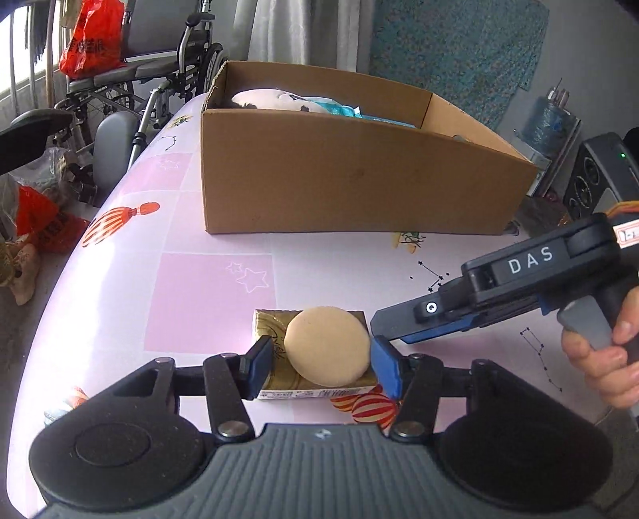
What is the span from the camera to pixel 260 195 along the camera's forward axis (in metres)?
0.249

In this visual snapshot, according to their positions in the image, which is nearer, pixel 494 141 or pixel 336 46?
pixel 494 141

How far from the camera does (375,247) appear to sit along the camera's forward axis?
0.297m

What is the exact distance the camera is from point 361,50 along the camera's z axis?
2.836 feet

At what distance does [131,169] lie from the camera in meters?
0.330

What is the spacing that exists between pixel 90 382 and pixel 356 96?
0.535 m

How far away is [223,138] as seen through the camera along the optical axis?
201 millimetres

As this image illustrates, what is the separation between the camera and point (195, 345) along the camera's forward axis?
0.189m

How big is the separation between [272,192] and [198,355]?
149 millimetres

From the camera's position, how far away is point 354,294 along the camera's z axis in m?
0.249

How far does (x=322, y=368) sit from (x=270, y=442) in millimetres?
94

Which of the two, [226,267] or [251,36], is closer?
[226,267]

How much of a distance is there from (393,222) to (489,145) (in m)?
0.215

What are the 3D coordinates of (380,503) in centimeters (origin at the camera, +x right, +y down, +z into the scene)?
(1.0, 4.0, 3.8)

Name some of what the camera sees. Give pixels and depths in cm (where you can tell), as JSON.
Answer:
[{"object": "plush toy", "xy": [264, 98], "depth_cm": 24.2}, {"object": "red bag", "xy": [92, 40]}, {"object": "pink table", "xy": [207, 288], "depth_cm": 22.4}, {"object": "round beige puff", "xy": [327, 345], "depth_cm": 15.3}, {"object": "small gold box", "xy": [271, 331]}, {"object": "wheelchair", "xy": [132, 79], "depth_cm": 67.4}]

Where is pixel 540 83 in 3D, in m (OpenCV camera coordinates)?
(1.539, -1.323, 1.317)

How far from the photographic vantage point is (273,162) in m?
0.228
